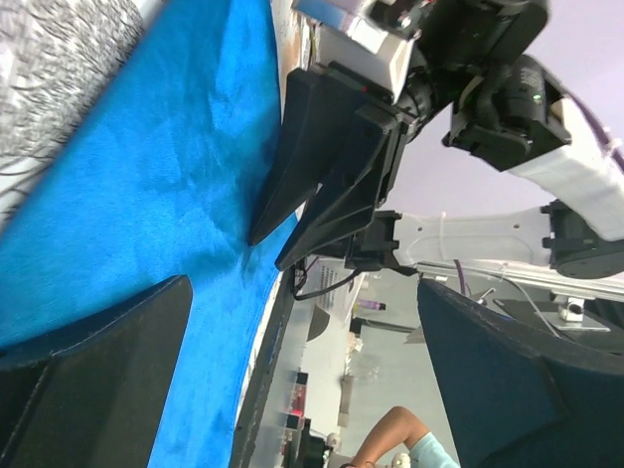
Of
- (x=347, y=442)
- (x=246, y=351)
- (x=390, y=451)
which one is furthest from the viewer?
(x=347, y=442)

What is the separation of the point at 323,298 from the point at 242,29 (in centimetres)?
98.5

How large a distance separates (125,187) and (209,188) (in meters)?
0.070

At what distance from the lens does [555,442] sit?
68 millimetres

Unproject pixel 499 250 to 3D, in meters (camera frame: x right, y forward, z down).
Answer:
(0.239, 0.498, 0.022)

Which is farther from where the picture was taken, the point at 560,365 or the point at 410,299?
the point at 410,299

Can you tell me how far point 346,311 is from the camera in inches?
44.66

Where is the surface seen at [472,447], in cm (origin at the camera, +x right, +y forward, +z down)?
(4.2, 10.0, 5.5)

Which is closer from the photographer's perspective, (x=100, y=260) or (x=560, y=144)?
(x=100, y=260)

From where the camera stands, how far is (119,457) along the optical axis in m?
0.093

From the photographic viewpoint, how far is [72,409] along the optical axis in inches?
2.92

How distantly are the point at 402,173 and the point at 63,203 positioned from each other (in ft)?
2.635

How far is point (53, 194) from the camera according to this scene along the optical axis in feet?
0.303

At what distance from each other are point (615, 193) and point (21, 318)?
0.439 meters

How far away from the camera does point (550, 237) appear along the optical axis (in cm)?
46.3

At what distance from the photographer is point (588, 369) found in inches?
2.48

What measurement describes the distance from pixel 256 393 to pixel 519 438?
380 millimetres

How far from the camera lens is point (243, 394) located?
350 millimetres

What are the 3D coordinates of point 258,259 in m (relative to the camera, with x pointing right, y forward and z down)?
(-0.041, 0.302, 0.020)

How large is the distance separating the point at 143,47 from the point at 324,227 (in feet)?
0.588

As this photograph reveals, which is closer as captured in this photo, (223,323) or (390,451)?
(223,323)

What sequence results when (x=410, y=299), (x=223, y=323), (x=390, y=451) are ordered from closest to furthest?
(x=223, y=323) < (x=390, y=451) < (x=410, y=299)

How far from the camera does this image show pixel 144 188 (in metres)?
0.133
